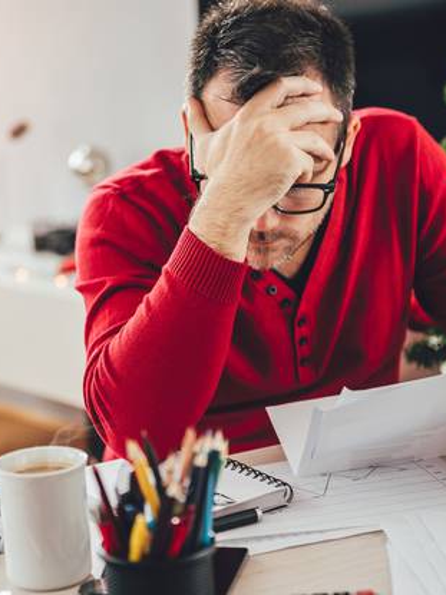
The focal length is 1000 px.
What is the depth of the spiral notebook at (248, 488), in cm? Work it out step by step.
Edges: (216, 490), (293, 489)
Physical size across the line of sight ≈ 8.1 cm
Size in the image = √((293 - 216)² + (490 - 489)²) = 77 px
Distance from the camera = focal length × physical size / size in the image = 1000 × 8.1 / 77 = 105.2 cm
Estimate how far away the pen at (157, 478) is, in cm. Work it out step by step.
Edges: (141, 434), (159, 513)
Physical size across the line of sight ≈ 6.5 cm
Size in the image = √((159 - 141)² + (513 - 434)²) = 81 px
Distance from the camera = focal length × physical size / size in the image = 1000 × 6.5 / 81 = 80.2 cm
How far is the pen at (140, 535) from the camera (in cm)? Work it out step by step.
Edges: (143, 513), (136, 562)
Physical size across the line of sight ≈ 3.9 cm
Size in the image = √((143 - 136)² + (562 - 513)²) = 49 px
Distance from the camera = focal length × physical size / size in the image = 1000 × 3.9 / 49 = 79.6 cm
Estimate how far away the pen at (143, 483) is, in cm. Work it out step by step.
Edges: (131, 440), (156, 518)
Physical size across the line of sight ≈ 6.6 cm
Size in the image = √((156 - 131)² + (518 - 440)²) = 82 px
Distance from the camera = focal length × physical size / size in the image = 1000 × 6.6 / 82 = 80.5 cm
